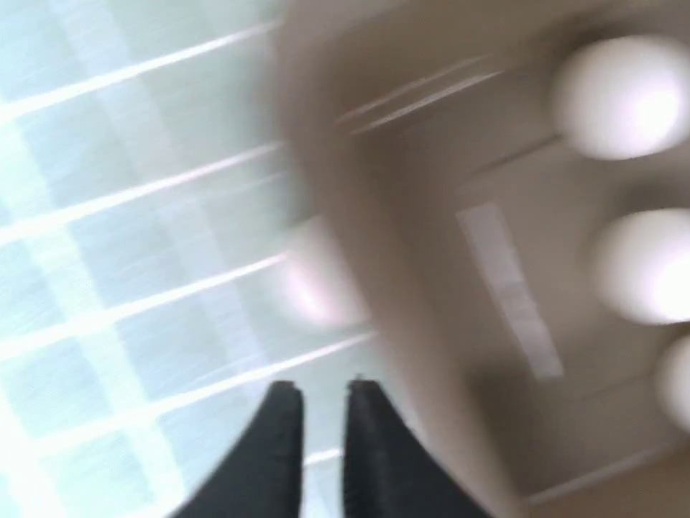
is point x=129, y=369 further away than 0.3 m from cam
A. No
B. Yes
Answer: A.
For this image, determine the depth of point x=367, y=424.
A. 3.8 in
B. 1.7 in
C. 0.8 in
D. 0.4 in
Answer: A.
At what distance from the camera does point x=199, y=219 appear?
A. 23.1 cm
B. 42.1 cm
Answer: A.
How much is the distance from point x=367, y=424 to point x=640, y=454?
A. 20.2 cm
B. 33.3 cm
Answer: A.
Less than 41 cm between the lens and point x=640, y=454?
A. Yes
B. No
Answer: A.
